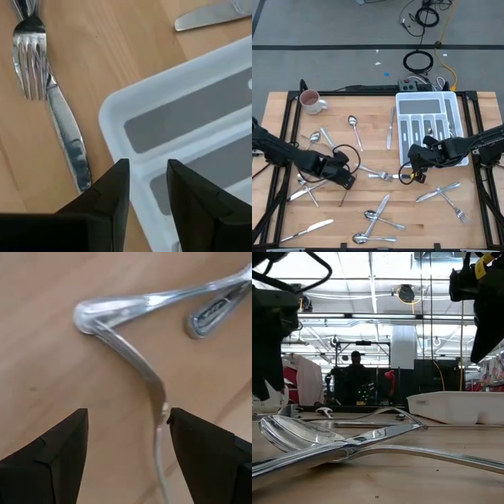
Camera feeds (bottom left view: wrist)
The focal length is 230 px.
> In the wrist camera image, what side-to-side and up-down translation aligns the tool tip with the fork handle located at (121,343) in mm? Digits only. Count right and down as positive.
(0, -28)
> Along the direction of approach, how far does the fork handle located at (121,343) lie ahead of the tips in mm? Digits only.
49
